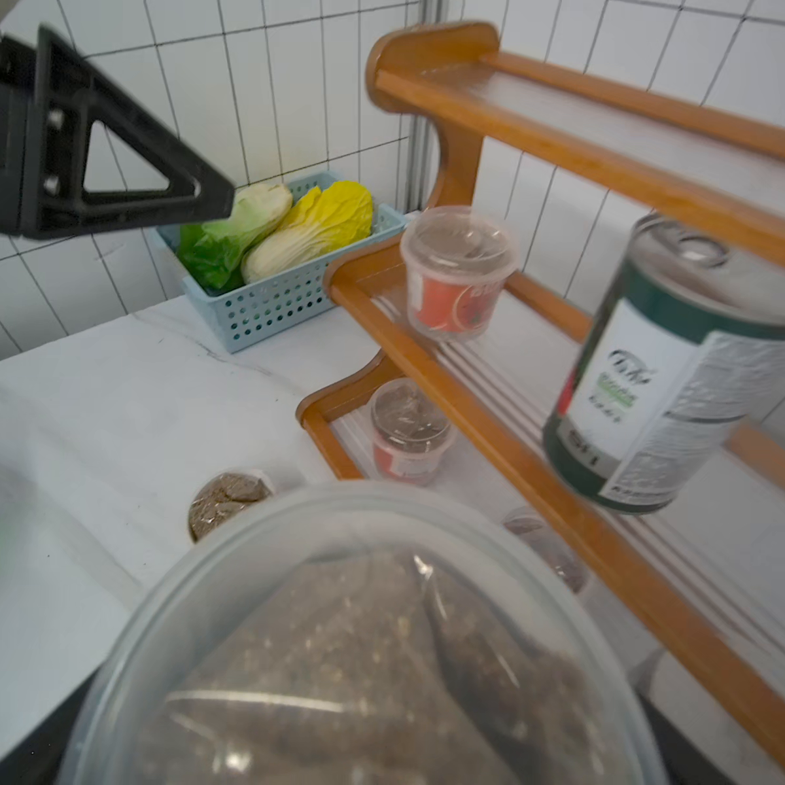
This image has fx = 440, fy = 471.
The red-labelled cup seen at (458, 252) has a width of seventy-three millimetres.
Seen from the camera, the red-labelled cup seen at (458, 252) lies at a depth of two hundred ninety-seven millimetres.
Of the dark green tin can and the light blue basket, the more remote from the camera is the light blue basket.
